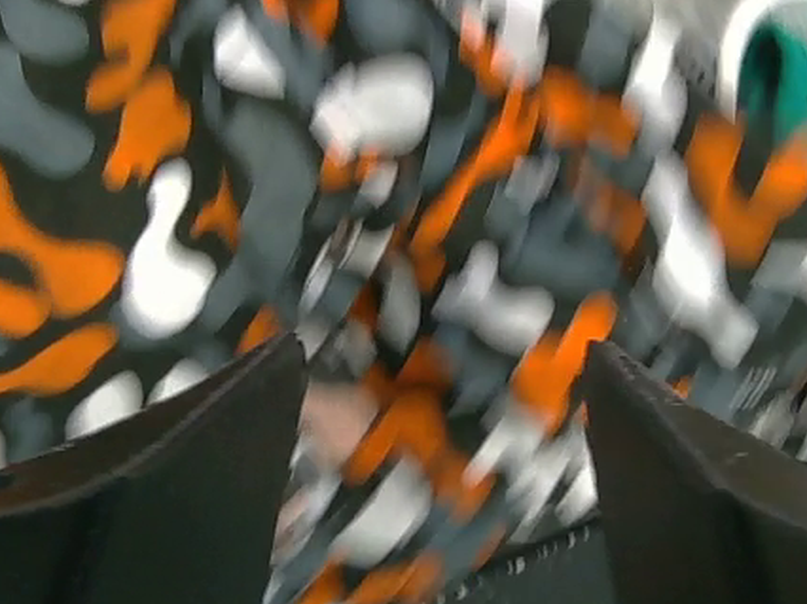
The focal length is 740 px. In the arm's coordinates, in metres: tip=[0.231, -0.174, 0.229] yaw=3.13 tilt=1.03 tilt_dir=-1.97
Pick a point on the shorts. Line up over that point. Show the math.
Shorts: pixel (249, 129)
Where the gripper would land: (257, 324)
Error right in the image ≈ -0.008 m
Error up in the image ≈ 0.067 m
Image right, in the arm's axes = (cos(yaw), sin(yaw)) = (cos(3.13), sin(3.13)) = (-1.000, 0.012)
Image up, in the arm's axes = (-sin(yaw), cos(yaw)) = (-0.012, -1.000)
Move = error right × image right + error up × image up = -0.008 × (-1.000, 0.012) + 0.067 × (-0.012, -1.000) = (0.007, -0.067) m
New position = tip + move = (0.231, -0.174) + (0.007, -0.067) = (0.238, -0.241) m
Length of the move = √(0.007² + (-0.067)²) = 0.067 m
Lined up before the move (within 0.02 m)? 0.067 ≥ 0.02, so no
